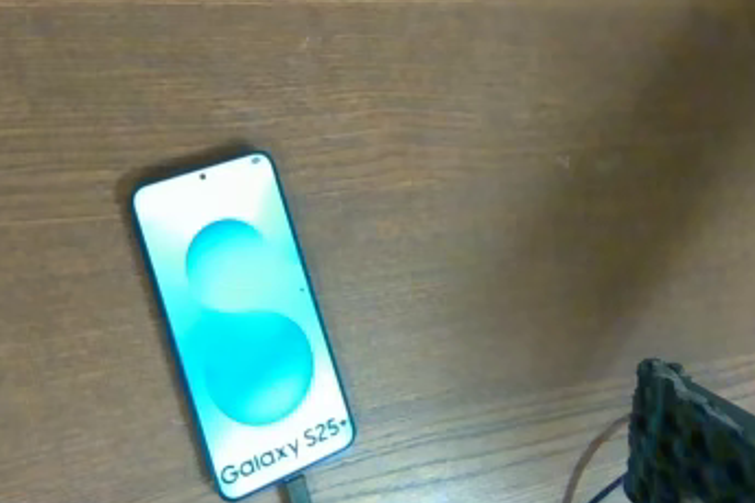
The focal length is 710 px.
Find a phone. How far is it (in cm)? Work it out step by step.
Pixel: (226, 263)
Edge pixels: (195, 169), (290, 472)
Size in pixels = √((290 − 195)² + (472 − 169)²) = 318 px
Physical size ≈ 15.6 cm
Depth = focal length × physical size / size in pixels = 710 × 15.6 / 318 = 34.8 cm
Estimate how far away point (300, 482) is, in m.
0.355
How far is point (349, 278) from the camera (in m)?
0.383
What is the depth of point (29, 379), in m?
0.319
